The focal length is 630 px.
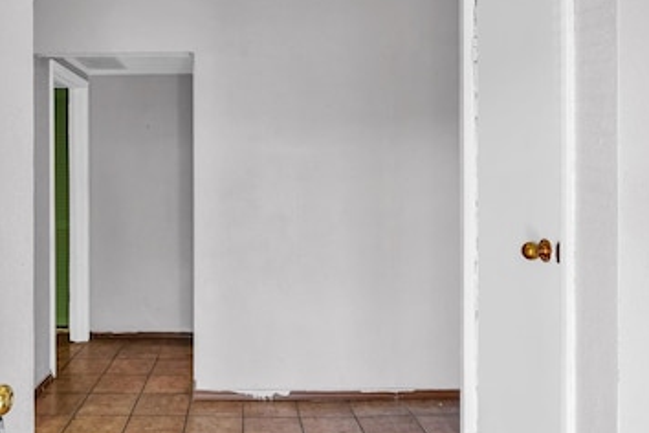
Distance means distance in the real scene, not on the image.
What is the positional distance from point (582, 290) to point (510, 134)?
1.96 ft

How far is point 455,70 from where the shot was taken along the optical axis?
370 centimetres

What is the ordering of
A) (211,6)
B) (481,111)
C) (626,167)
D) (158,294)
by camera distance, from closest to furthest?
(626,167) → (481,111) → (211,6) → (158,294)

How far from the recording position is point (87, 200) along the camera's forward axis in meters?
4.46

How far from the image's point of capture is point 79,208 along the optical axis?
445 centimetres

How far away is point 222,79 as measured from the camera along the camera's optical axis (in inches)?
137

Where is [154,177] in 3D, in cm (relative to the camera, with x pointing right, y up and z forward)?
(-135, 31, 488)

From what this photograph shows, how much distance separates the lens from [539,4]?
6.03ft

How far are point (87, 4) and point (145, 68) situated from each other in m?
1.31

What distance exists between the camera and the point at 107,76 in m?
4.82

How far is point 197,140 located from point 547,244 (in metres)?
2.15

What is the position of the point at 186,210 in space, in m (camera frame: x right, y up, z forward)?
(-1.11, 0.05, 4.92)

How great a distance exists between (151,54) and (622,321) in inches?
111

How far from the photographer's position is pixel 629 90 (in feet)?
4.79

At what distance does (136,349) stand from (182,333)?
446mm

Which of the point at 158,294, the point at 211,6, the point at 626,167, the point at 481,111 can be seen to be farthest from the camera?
the point at 158,294

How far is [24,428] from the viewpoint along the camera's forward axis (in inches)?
68.7

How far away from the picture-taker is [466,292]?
8.02 feet

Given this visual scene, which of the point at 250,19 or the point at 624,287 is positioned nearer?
the point at 624,287

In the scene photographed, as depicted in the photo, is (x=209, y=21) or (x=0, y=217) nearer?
(x=0, y=217)

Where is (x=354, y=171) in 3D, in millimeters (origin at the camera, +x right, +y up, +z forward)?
(159, 258, 3630)

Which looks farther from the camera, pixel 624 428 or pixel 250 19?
pixel 250 19

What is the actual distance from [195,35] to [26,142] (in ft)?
6.26
